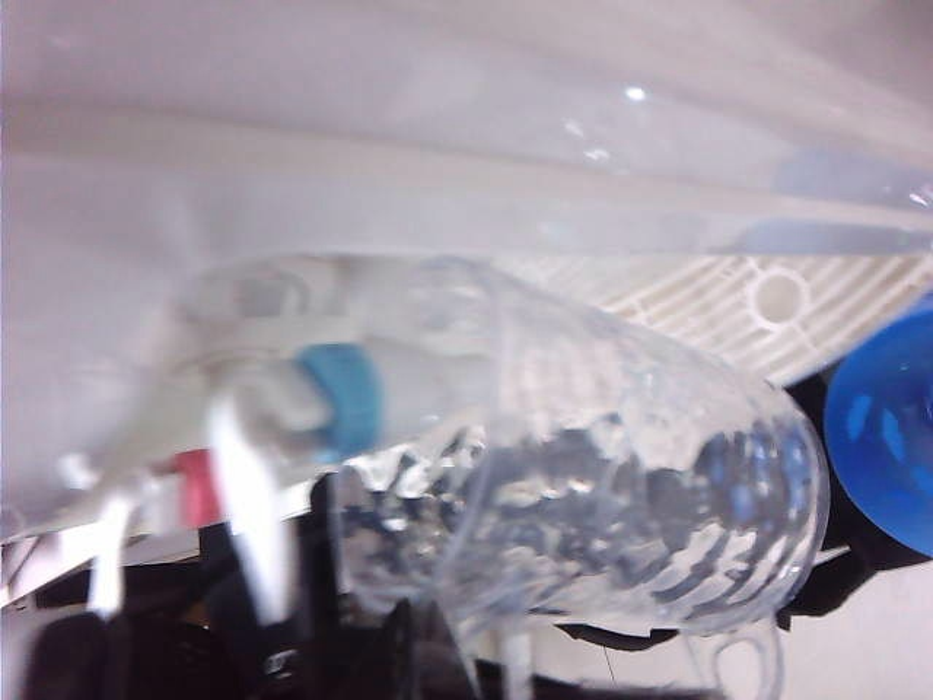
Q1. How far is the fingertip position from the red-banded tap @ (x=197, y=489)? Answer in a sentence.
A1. Right now, the red-banded tap @ (x=197, y=489) is 0.13 meters from the gripper tips.

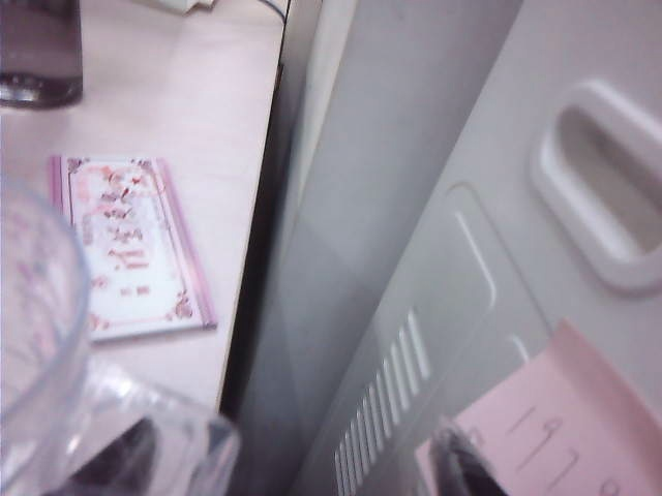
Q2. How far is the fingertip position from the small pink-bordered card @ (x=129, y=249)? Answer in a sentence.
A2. Right now, the small pink-bordered card @ (x=129, y=249) is 0.16 meters from the gripper tips.

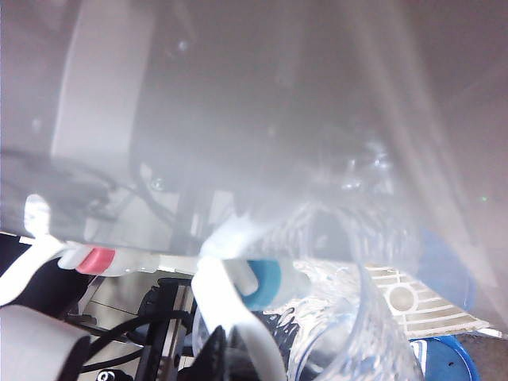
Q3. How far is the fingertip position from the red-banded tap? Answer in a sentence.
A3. Right now, the red-banded tap is 0.12 meters from the gripper tips.

